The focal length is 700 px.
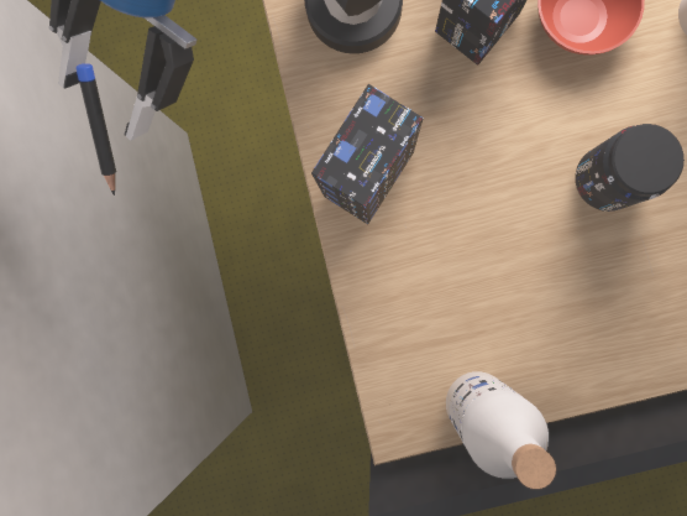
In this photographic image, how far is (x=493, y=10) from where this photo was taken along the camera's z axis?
710mm

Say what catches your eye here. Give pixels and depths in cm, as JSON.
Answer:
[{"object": "marker", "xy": [96, 123], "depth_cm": 65.3}, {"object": "bottle", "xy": [501, 430], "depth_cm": 59.6}]

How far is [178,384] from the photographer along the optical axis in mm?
1163

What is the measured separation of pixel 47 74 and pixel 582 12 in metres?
0.691

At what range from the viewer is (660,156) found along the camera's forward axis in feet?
2.293

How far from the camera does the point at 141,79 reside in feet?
1.928

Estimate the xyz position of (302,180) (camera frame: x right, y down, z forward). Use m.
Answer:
(-0.100, -0.188, 1.688)

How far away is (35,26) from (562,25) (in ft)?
2.233

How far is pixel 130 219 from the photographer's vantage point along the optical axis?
3.692ft

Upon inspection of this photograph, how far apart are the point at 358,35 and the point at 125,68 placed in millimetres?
1081

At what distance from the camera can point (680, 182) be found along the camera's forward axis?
82.4 cm

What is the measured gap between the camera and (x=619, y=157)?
70.1cm

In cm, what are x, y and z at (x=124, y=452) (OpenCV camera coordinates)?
(-27.5, 24.4, 88.1)

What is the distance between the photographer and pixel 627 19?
31.88 inches
